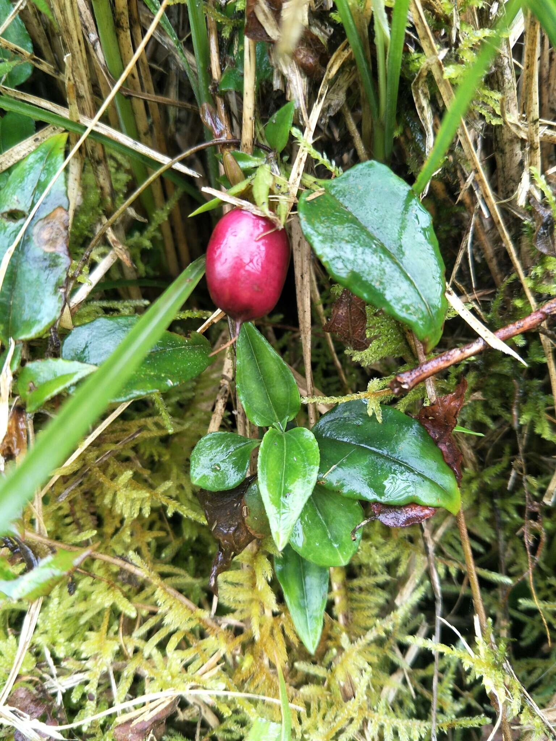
Estimate the physical length of the green leaf at (379, 246) from the picture. I need it in m.
0.027 meters.
What's the distance from my viewpoint to the oval fruit at (246, 265)? I need it in m.
0.092 meters.
Tell me the width of the oval fruit at (246, 265) in the real world. I need it in m.
0.012 meters.
Checking: how far is the green leaf at (379, 246) from my camera right now? I need it in m.
0.090 meters.
How far should the jaws open to grab the green leaf at (379, 246)? I need it in m.
0.017 meters.
What is the true 3D distance from the withered leaf at (225, 525) to the green leaf at (379, 246)? I need it in m.
0.052 meters.
